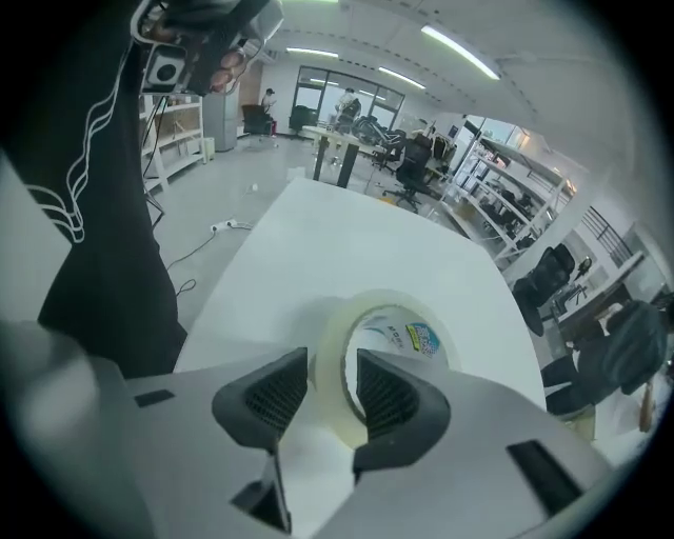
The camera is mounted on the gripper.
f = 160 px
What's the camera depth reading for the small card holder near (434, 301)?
I can't spot any small card holder.

